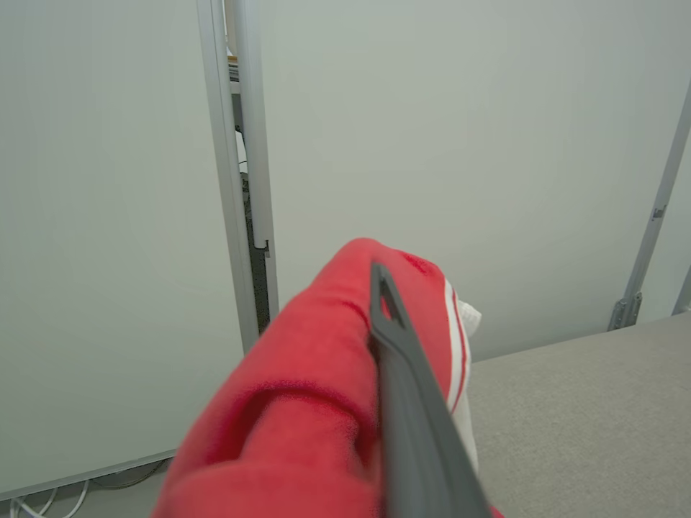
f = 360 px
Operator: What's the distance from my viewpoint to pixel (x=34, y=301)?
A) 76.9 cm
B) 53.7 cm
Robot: B) 53.7 cm
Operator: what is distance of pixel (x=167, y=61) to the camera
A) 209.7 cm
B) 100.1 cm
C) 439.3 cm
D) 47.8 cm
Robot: D) 47.8 cm
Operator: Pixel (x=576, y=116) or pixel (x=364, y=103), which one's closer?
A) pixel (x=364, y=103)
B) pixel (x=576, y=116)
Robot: A) pixel (x=364, y=103)
